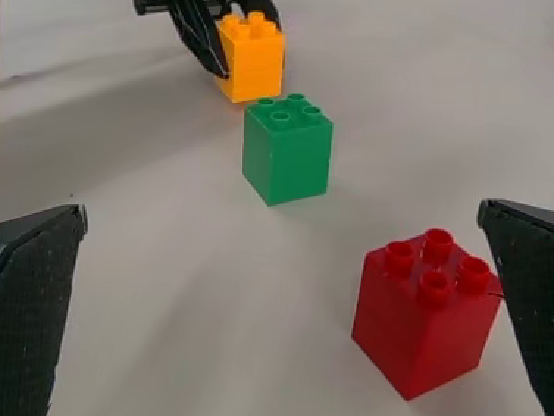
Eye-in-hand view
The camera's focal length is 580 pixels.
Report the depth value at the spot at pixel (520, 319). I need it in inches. From where the picture was taken, the spot at pixel (520, 319) is about 3.7 in away.
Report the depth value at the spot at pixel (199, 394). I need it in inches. From where the picture was taken, the spot at pixel (199, 394) is about 7.1 in away.
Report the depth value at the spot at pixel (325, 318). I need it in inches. From where the picture was taken, the spot at pixel (325, 318) is about 8.2 in away.
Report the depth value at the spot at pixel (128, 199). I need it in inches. From where the picture was taken, the spot at pixel (128, 199) is about 10.4 in away.
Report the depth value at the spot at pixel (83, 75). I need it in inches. From where the picture was taken, the spot at pixel (83, 75) is about 14.7 in away.
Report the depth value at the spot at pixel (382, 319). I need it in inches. From where the picture was taken, the spot at pixel (382, 319) is about 7.2 in away.
